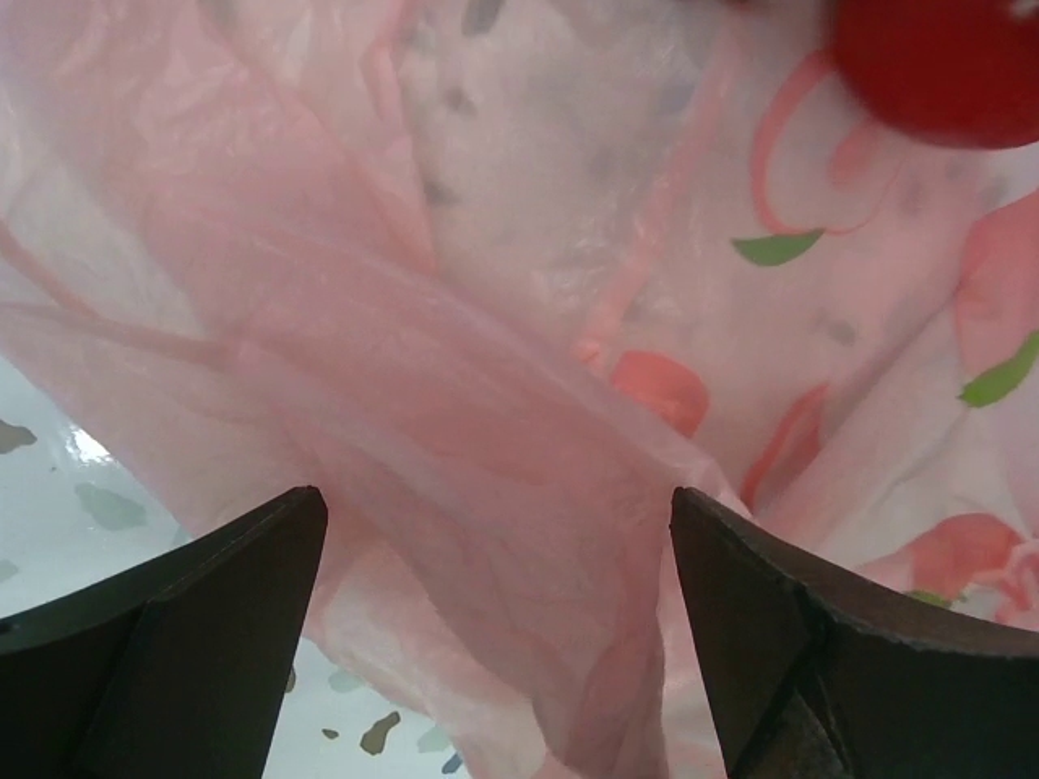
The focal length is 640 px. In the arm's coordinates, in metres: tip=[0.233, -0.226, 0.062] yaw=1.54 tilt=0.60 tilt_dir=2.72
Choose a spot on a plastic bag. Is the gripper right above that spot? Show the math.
Plastic bag: at (486, 456)
Where the gripper would land: (463, 435)
Offset right in the picture ≈ 0.006 m
Offset up in the picture ≈ -0.007 m
Picture right, in the arm's axes = (cos(yaw), sin(yaw)) = (cos(1.54), sin(1.54)) = (0.031, 1.000)
Picture up, in the arm's axes = (-sin(yaw), cos(yaw)) = (-1.000, 0.031)
Move = offset right × picture right + offset up × picture up = 0.006 × (0.031, 1.000) + (-0.007) × (-1.000, 0.031) = (0.007, 0.006) m
Target = tip + move = (0.233, -0.226) + (0.007, 0.006) = (0.240, -0.220) m
Distance to move = √(0.007² + 0.006²) = 0.009 m
Lined up (within 0.02 m)? 0.009 < 0.02, so yes
